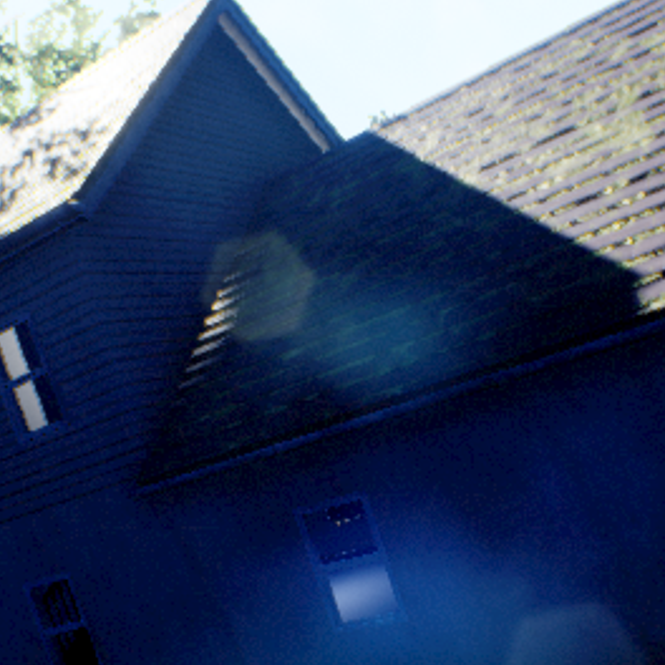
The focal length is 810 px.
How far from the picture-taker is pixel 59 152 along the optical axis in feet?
42.6

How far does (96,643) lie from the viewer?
11.2 m

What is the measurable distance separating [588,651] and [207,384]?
19.6ft

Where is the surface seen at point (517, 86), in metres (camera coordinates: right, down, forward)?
(2.73, -3.48, 12.22)

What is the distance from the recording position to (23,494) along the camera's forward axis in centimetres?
1166

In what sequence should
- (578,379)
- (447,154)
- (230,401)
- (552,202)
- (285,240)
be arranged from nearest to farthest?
(578,379) → (552,202) → (230,401) → (447,154) → (285,240)

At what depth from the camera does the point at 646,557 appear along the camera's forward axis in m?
7.51

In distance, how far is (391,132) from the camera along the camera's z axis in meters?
13.7

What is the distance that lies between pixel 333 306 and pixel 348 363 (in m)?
1.41

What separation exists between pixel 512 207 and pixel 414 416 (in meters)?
2.96

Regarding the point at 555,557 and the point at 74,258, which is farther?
the point at 74,258

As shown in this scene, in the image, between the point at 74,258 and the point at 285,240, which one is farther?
the point at 285,240

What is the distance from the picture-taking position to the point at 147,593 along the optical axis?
10.7 metres

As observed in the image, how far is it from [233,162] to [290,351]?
547 cm

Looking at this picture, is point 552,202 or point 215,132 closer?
point 552,202

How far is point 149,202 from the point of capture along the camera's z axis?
12397 mm

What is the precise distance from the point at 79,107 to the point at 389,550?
9.96 meters

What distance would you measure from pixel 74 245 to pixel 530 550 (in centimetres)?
683

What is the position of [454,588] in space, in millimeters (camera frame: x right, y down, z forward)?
(1352, 2836, 8518)

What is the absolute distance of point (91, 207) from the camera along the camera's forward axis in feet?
35.1

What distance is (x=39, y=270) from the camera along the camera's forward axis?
1113 cm

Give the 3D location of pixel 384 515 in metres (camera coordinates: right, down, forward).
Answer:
(0.59, 2.09, 8.89)

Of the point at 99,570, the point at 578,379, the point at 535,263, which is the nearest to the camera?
the point at 578,379
